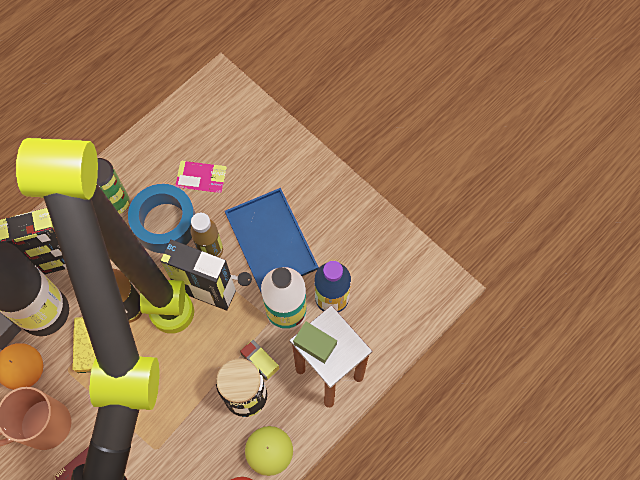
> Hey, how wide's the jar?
7 centimetres
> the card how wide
5 centimetres
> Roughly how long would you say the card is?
8 centimetres
